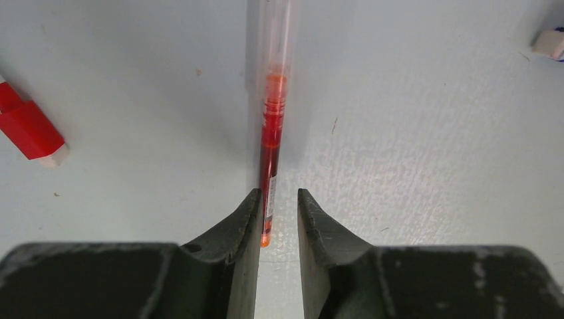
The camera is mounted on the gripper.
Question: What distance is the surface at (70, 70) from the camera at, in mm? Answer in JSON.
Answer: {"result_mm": 123}

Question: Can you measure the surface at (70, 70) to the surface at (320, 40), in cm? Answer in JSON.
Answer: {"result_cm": 10.9}

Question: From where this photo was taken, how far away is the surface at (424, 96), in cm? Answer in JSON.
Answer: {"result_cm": 13.8}

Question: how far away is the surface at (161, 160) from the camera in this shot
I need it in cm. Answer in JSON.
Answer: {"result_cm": 15.2}

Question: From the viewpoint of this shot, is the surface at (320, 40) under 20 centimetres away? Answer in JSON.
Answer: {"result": true}

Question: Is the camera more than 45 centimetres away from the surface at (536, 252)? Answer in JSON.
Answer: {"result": false}

